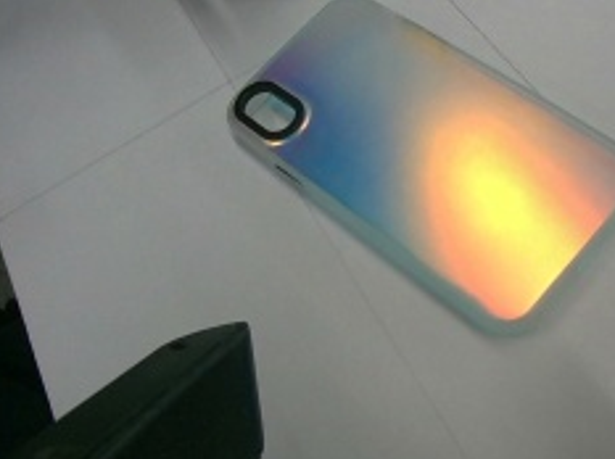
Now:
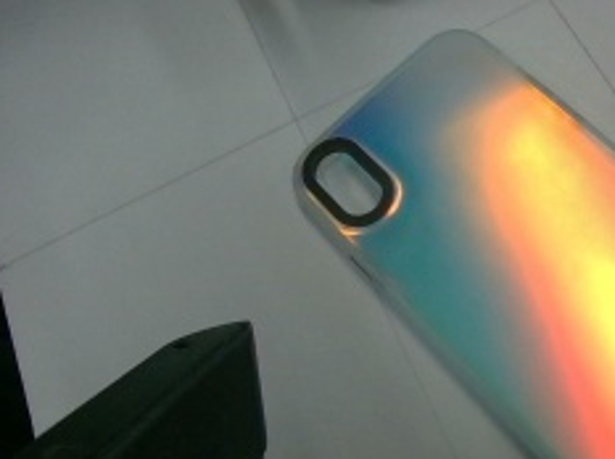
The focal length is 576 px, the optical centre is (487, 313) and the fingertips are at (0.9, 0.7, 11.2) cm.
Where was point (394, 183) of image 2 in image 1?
[304, 106]
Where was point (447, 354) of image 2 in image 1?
[353, 222]
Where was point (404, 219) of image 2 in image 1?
[313, 129]
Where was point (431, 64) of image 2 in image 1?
[330, 20]
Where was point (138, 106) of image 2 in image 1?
[104, 87]
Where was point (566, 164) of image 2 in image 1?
[435, 73]
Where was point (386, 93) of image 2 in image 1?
[296, 46]
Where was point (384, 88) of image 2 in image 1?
[294, 42]
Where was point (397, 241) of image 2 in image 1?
[308, 144]
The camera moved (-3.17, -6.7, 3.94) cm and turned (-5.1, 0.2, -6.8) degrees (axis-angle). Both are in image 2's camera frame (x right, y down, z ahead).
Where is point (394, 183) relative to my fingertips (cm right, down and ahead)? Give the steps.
In image 1: (304, 106)
Lens distortion: small
Without the rotation = (304, 106) rotated by (5.1, -0.2, 6.8) degrees = (325, 24)
Shift in y = 24 - 183 = -159 px
Pixels from centre = 24 - 313 = -289 px
Depth = (focal length * move down - pixels from centre * move ahead) / shift = (576 * (-6.7) - (-289) * 3.94) / (-159) = (-3859.2 - (-1138.66)) / (-159) = -2720.54 / (-159) = 17.1 cm
Right of the camera = (x - centre x) * depth / focal length = (394 - 487) * 17.1 / 576 = -2.8 cm
Down from the camera = (y - centre y) * depth / focal length = (183 - 313) * 17.1 / 576 = -3.9 cm
Offset = (right, down, depth) - fingertips = (-2.8, -3.9, 17.1) - (0.9, 0.7, 11.2) = (-3.7, -4.6, 5.9) cm
Between the fingers? no
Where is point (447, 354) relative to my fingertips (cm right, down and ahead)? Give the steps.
In image 1: (353, 222)
Lens distortion: small
Without the rotation = (353, 222) rotated by (5.1, -0.2, 6.8) degrees = (363, 153)
Shift in y = 153 - 354 = -201 px
Pixels from centre = 153 - 313 = -160 px
Depth = (focal length * move down - pixels from centre * move ahead) / shift = (576 * (-6.7) - (-160) * 3.94) / (-201) = (-3859.2 - (-630.4)) / (-201) = -3228.8 / (-201) = 16.1 cm
Right of the camera = (x - centre x) * depth / focal length = (447 - 487) * 16.1 / 576 = -1.1 cm
Down from the camera = (y - centre y) * depth / focal length = (354 - 313) * 16.1 / 576 = 1.1 cm
Offset = (right, down, depth) - fingertips = (-1.1, 1.1, 16.1) - (0.9, 0.7, 11.2) = (-2.0, 0.4, 4.9) cm
Between the fingers? no
